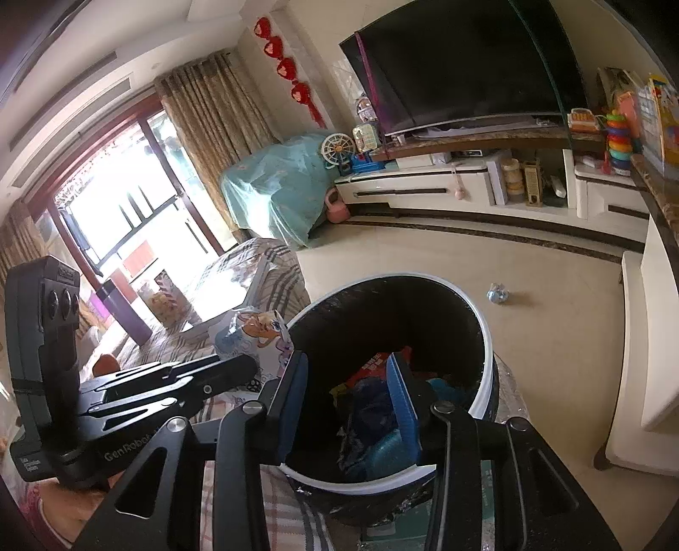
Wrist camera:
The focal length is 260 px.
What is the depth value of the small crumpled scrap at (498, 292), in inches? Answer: That's 30.2 inches.
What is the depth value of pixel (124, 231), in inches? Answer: That's 109.6 inches.
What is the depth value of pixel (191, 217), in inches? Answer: That's 90.7 inches.
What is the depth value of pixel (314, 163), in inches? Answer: That's 69.4 inches.
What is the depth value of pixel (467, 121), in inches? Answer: That's 39.5 inches.
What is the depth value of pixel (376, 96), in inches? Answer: That's 44.4 inches.
